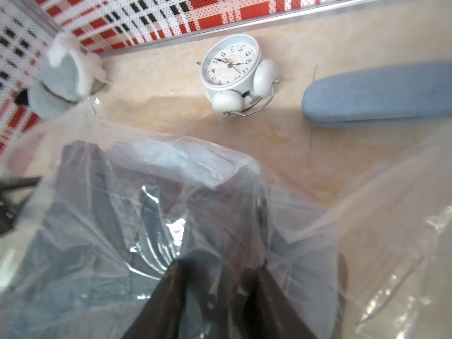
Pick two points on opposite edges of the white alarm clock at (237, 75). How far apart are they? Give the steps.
Real size ≈ 10.6 cm
Edge pixels: (206, 90), (272, 60)
Apparent size = √((272 − 206)² + (90 − 60)²) = 72 px
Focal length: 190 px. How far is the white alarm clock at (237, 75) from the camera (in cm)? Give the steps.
Depth = focal length × real size / apparent size = 190 × 10.6 / 72 = 28.0 cm
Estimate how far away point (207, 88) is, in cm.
30.9
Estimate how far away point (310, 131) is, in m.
0.267
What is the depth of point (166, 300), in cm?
7.2
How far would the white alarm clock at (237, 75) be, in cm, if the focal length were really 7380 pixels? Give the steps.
Depth = focal length × real size / apparent size = 7380 × 10.6 / 72 = 1086.5 cm
